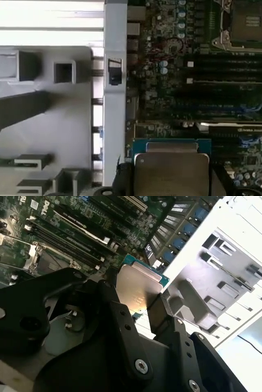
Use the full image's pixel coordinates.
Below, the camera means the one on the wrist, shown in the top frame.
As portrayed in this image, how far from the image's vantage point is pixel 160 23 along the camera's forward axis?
34.4cm

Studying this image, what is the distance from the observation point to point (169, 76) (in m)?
0.350

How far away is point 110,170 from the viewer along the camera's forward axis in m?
0.211

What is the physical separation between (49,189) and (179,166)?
28.1 cm

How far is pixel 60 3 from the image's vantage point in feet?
1.214

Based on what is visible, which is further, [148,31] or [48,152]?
[48,152]

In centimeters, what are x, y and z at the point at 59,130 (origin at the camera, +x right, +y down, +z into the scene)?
(-9.8, 4.5, 38.4)

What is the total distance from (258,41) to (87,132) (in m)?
0.258

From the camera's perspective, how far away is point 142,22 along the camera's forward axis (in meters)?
0.326

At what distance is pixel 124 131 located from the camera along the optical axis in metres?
0.208

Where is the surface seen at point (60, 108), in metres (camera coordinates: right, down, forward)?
(-0.095, 0.013, 0.380)

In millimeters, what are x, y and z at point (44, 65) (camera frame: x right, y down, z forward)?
(-116, -44, 375)

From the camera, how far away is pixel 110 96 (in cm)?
20.5

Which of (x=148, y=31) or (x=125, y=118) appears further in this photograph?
(x=148, y=31)

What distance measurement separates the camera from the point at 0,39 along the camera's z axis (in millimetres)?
381

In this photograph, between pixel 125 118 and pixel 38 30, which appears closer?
pixel 125 118

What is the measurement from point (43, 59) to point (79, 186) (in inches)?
6.89

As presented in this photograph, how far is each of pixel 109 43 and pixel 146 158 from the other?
9.0 cm

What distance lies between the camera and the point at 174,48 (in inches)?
13.59

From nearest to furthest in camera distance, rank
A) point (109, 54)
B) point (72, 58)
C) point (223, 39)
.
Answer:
point (109, 54)
point (223, 39)
point (72, 58)

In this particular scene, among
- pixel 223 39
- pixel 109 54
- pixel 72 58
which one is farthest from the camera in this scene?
pixel 72 58

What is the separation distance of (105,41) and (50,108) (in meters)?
0.209

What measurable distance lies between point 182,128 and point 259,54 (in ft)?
0.452
